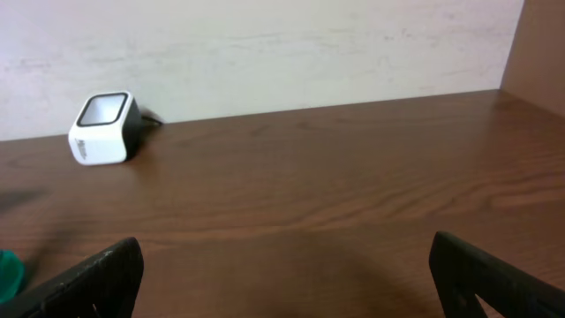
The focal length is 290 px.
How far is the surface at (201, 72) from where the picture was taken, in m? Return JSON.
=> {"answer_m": 0.555}
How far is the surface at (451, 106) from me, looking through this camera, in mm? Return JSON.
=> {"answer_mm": 568}
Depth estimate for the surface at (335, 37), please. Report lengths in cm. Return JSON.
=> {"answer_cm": 54.4}
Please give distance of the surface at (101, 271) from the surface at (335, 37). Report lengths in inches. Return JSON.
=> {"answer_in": 22.0}
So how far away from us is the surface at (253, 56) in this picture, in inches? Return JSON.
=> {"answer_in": 21.6}
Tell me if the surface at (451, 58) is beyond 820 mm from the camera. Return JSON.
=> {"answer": false}
